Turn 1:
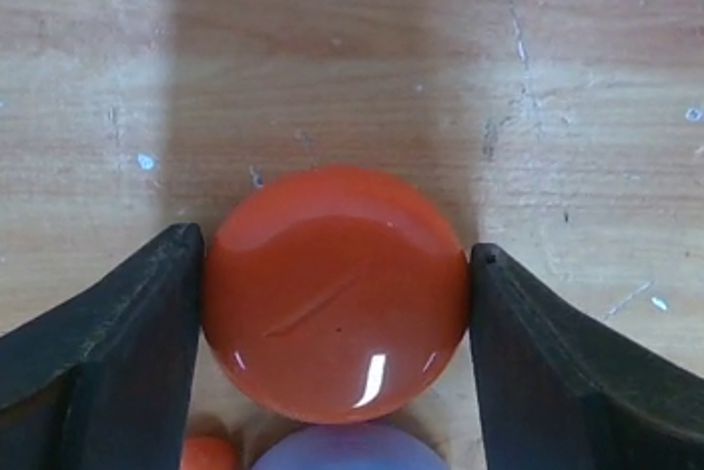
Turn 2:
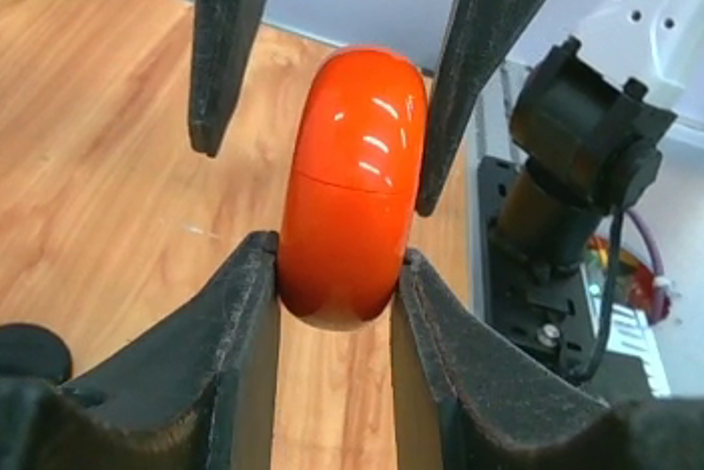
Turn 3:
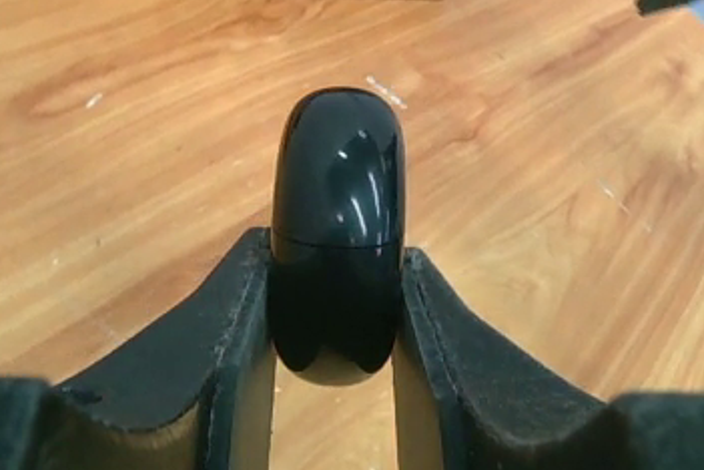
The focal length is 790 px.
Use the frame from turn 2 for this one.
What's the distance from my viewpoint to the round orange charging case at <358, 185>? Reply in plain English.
The round orange charging case at <358, 185> lies at roughly 11.5 cm from the camera.
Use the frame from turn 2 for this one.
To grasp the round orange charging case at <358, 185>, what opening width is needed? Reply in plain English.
In reality, the round orange charging case at <358, 185> is 1.9 cm wide.
